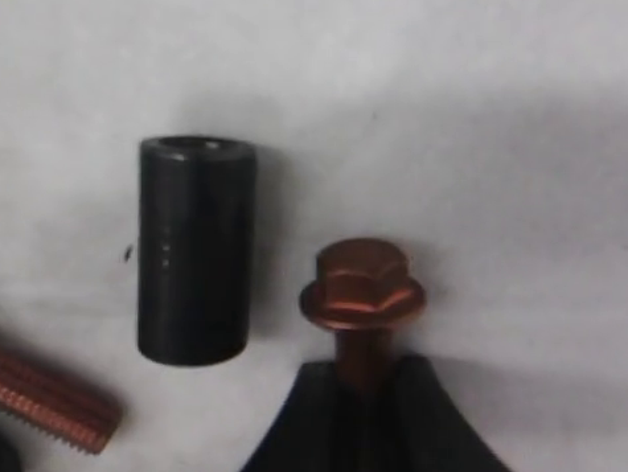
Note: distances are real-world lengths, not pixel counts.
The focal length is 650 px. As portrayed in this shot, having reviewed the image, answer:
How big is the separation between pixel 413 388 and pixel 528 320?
0.075 feet

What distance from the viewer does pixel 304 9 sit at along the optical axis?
0.097 m

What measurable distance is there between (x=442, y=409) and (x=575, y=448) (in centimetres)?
3.5

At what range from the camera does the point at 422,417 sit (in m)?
0.095

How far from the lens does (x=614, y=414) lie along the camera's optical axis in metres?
0.113

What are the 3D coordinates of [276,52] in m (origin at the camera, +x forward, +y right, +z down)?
(0.099, -0.006, -0.028)

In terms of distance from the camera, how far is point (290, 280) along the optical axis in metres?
0.110

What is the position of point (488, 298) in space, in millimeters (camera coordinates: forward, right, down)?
(106, 29, 10)

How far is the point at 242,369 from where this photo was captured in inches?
4.53

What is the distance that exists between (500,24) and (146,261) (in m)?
0.063

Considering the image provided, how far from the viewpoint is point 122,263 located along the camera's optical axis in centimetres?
11.0

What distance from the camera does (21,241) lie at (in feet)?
0.363

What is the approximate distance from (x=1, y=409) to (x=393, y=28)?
87 mm

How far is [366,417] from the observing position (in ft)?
0.352

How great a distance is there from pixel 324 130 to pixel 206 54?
21mm

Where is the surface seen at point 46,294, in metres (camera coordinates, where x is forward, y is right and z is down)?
(0.113, -0.044, 0.010)

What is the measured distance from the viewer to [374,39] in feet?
0.321

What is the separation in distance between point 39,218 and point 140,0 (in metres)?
0.039
